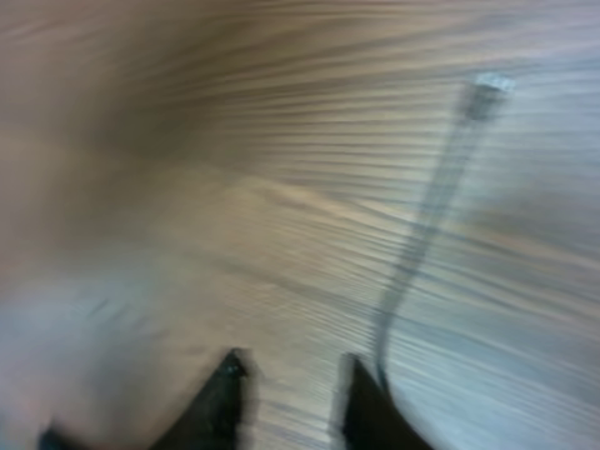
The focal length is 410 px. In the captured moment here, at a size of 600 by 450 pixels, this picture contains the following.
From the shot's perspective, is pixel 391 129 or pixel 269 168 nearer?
pixel 391 129

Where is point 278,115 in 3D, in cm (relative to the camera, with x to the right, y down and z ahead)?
(-1.6, -8.2, 30.4)

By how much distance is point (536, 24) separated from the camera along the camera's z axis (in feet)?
0.715

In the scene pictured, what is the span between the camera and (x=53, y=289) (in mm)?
480

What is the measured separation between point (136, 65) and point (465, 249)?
0.323 m

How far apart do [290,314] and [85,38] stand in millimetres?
339

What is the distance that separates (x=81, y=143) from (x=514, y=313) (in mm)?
423

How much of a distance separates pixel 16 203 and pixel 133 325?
23.6 cm

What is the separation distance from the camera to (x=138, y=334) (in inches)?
16.30

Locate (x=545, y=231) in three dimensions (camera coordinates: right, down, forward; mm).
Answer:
(140, 4, 229)

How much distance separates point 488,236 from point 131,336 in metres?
0.354

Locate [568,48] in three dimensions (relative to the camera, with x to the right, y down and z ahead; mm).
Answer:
(143, -94, 213)

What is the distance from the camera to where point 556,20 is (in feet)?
0.701

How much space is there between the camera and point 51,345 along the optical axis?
0.496m

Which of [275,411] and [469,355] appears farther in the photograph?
[275,411]

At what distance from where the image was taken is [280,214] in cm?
31.4

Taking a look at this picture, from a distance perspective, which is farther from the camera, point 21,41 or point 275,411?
point 21,41

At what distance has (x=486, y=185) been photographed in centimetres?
24.1

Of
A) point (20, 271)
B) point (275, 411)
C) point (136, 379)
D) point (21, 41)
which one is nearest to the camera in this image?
point (275, 411)

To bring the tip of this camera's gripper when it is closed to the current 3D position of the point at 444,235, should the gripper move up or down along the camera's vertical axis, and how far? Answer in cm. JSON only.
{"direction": "up", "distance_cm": 2.8}

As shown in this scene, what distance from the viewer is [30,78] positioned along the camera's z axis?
0.453m

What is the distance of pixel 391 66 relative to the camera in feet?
0.850

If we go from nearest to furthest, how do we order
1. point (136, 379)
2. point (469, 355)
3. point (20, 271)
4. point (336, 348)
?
point (469, 355), point (336, 348), point (136, 379), point (20, 271)

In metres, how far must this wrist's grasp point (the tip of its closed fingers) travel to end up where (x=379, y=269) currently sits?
0.193

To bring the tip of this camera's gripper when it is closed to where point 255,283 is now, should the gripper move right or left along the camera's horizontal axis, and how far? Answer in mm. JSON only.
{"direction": "left", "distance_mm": 36}

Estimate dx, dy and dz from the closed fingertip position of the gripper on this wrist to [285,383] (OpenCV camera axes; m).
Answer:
(-0.012, 0.094, 0.235)

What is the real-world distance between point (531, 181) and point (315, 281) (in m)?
0.158
